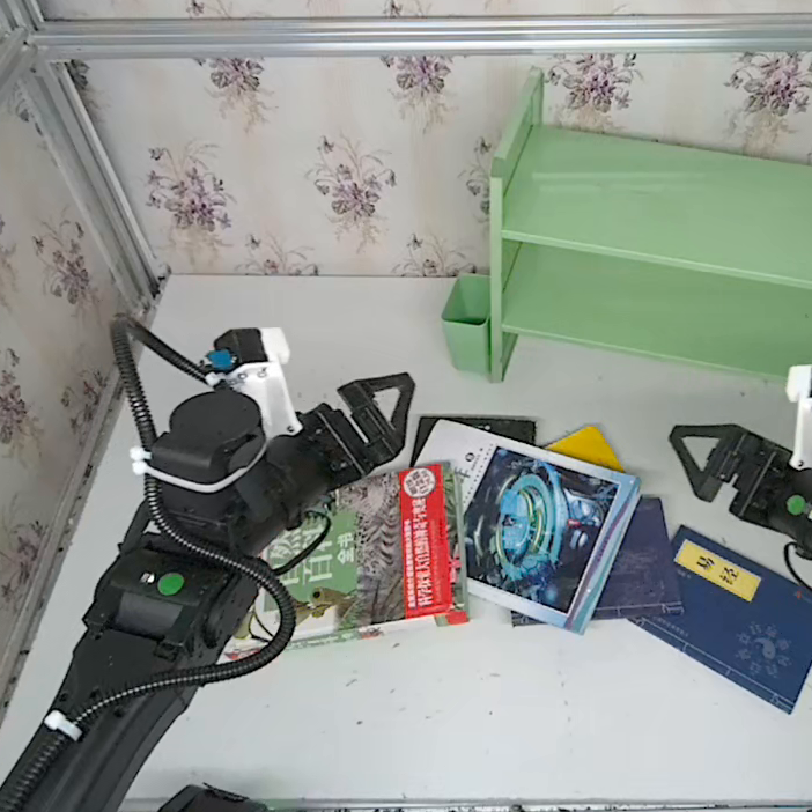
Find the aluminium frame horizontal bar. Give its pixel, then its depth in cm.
(385, 35), 101.8 cm
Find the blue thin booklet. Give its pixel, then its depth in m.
(762, 630), 0.892 m
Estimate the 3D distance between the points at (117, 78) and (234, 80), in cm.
15.1
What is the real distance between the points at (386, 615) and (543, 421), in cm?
32.2
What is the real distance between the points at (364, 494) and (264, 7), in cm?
59.2
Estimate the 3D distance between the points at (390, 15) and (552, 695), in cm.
79.7
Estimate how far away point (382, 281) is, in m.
1.248
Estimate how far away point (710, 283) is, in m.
0.859
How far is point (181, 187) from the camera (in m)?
1.183
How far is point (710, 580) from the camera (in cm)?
92.6
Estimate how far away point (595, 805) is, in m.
0.809
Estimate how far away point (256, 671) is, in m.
0.502
